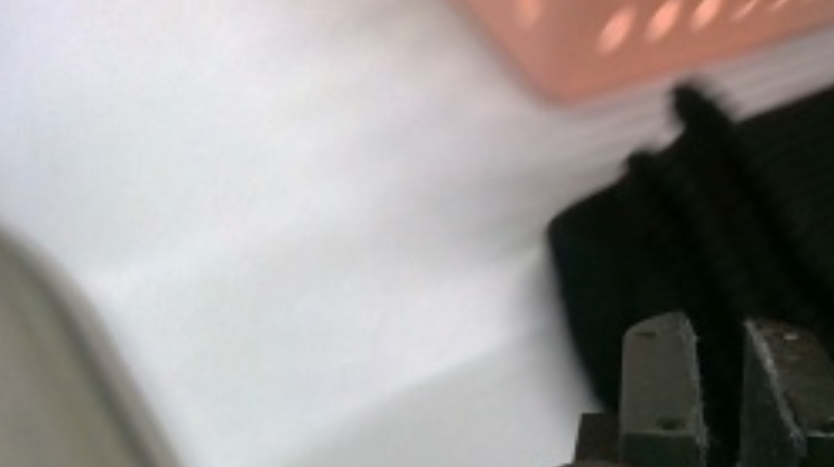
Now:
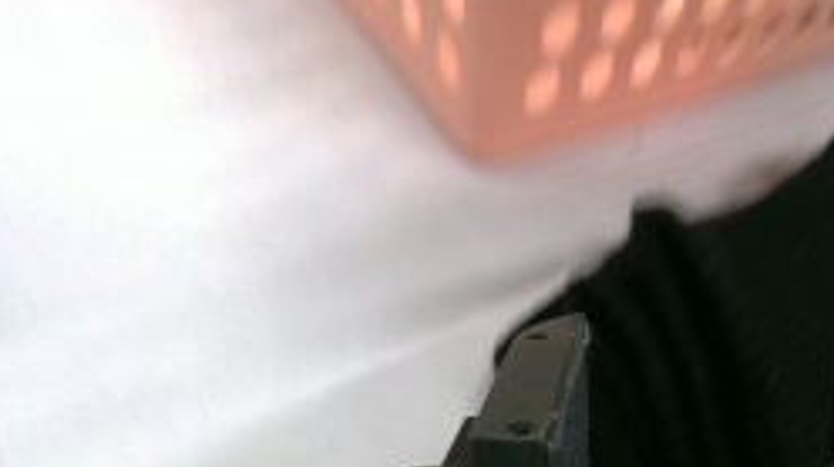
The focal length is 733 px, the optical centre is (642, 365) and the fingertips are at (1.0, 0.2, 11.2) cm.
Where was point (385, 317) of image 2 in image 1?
[475, 238]
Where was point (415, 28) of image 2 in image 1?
out of view
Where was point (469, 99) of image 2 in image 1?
[548, 38]
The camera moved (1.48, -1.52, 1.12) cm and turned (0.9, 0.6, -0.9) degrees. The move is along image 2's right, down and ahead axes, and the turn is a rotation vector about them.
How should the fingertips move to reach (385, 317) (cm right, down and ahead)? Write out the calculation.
Same point in image 1: (475, 238)
Lens distortion: small
Corrected for the turn = (475, 238) rotated by (-0.9, -0.6, 0.9) degrees = (469, 247)
Parallax in x = 469 - 385 = 84 px
Pixels from centre = 469 - 642 = -173 px
Depth = (focal length * move right - pixels from centre * move ahead) / parallax = (733 * 1.48 - (-173) * 1.12) / 84 = (1084.84 - (-193.76)) / 84 = 1278.6 / 84 = 15.2 cm
Right of the camera = (x - centre x) * depth / focal length = (385 - 642) * 15.2 / 733 = -5.3 cm
Down from the camera = (y - centre y) * depth / focal length = (317 - 365) * 15.2 / 733 = -1.0 cm
From the fingertips = (right, down, depth) - fingertips = (-5.3, -1.0, 15.2) - (1.0, 0.2, 11.2) = (-6.3, -1.2, 4.0) cm
Between the fingers? no
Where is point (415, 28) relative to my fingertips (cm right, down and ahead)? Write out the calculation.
Same point in image 1: out of view, so can't triangulate
Depth by eye ≈ 15.8 cm
Right of the camera = (x - centre x) * depth / focal length = (415 - 642) * 15.8 / 733 = -4.9 cm
Down from the camera = (y - centre y) * depth / focal length = (28 - 365) * 15.8 / 733 = -7.3 cm
From the fingertips = (right, down, depth) - fingertips = (-4.9, -7.3, 15.8) - (1.0, 0.2, 11.2) = (-5.9, -7.5, 4.6) cm
Between the fingers? no
